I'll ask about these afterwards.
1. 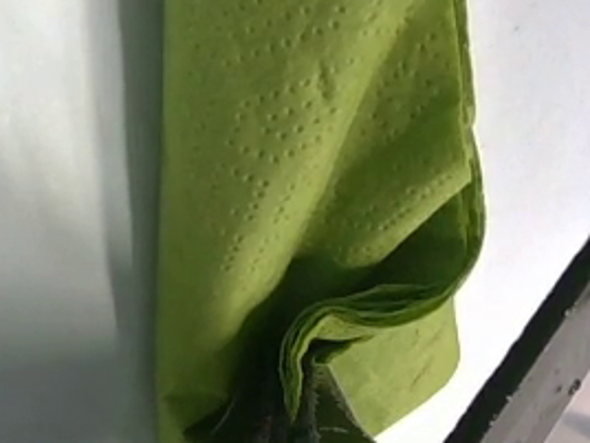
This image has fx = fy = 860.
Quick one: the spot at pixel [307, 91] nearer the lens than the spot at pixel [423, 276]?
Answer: yes
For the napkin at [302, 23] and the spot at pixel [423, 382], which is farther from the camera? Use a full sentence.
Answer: Comparing how far the napkin at [302, 23] and the spot at pixel [423, 382] are from the camera, the farther is the spot at pixel [423, 382].
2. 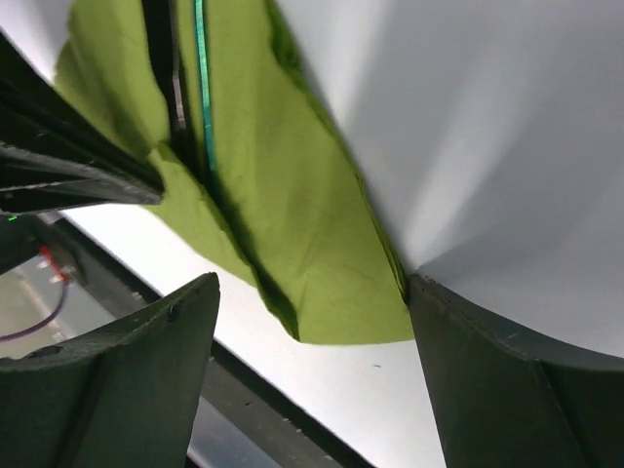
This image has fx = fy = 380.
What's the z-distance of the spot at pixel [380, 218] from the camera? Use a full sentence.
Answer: From the look of it, the spot at pixel [380, 218] is 14.7 cm from the camera.
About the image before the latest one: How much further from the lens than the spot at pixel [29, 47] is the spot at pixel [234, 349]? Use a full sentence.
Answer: The camera's distance to the spot at pixel [234, 349] is greater than its distance to the spot at pixel [29, 47] by 3.7 cm.
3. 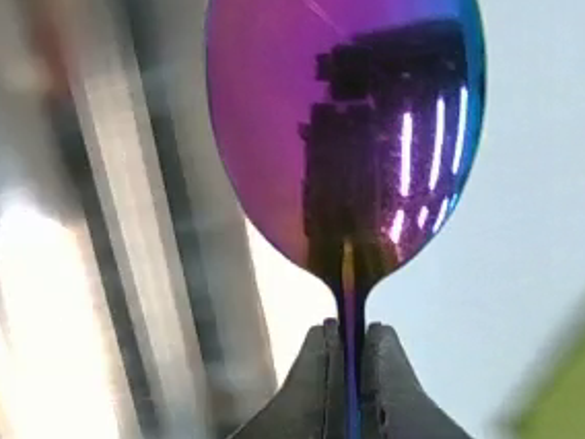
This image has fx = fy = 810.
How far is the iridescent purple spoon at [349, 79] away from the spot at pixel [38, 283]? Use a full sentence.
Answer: The real-world distance between the iridescent purple spoon at [349, 79] and the spot at pixel [38, 283] is approximately 13.5 cm.
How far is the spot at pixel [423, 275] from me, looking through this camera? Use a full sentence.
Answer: From the viewpoint of this photo, the spot at pixel [423, 275] is 27.2 cm away.
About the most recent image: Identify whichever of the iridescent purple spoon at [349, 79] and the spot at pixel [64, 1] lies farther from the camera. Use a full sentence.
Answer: In terms of distance to the camera, between the iridescent purple spoon at [349, 79] and the spot at pixel [64, 1] the larger belongs to the spot at pixel [64, 1].
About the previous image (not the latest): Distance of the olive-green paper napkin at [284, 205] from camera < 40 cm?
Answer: yes
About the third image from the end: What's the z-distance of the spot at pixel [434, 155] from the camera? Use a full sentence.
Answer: Relative to the camera, the spot at pixel [434, 155] sits at a depth of 11.1 cm.
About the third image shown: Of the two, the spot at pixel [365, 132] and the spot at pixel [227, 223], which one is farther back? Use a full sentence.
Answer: Given the spot at pixel [365, 132] and the spot at pixel [227, 223], the farther one from the lens is the spot at pixel [227, 223].
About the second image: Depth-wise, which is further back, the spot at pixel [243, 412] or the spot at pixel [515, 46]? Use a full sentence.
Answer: Measured from the camera, the farther of the spot at pixel [243, 412] and the spot at pixel [515, 46] is the spot at pixel [243, 412].
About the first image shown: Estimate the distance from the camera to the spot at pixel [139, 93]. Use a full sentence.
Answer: The z-distance from the camera to the spot at pixel [139, 93] is 10.1 cm.
